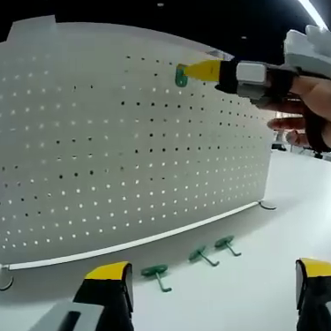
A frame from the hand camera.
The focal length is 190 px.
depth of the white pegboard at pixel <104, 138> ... 28.0 cm
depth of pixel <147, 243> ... 35.0 cm
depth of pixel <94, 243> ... 30.3 cm
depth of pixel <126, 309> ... 6.9 cm
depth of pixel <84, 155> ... 27.1 cm
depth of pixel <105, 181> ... 29.5 cm
